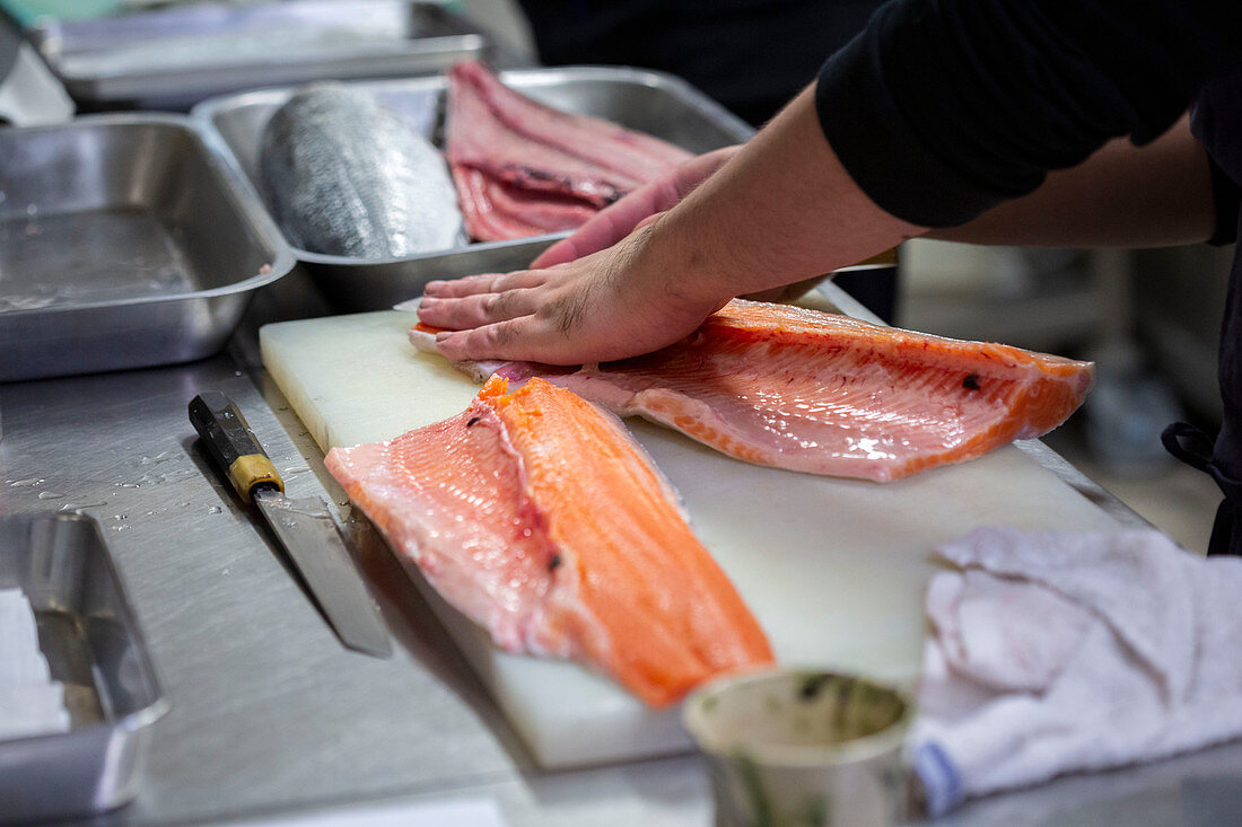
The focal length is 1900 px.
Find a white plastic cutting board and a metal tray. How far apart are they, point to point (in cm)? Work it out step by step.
White plastic cutting board: at (740, 516), depth ≈ 101.3 cm
Metal tray: at (420, 107), depth ≈ 169.9 cm
Difference across the image ≈ 40.8 cm
Depth difference = 169.9 - 101.3 = 68.6 cm
Straight-line distance = sqrt(difference across the image^2 + depth difference^2) = sqrt(40.8^2 + 68.6^2) = 79.8 cm
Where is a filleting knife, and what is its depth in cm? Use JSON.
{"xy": [292, 526], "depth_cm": 102.7}
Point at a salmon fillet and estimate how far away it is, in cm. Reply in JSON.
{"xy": [828, 389], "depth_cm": 112.4}
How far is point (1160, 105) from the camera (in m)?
0.920
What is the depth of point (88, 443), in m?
1.154
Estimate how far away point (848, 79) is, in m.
0.963
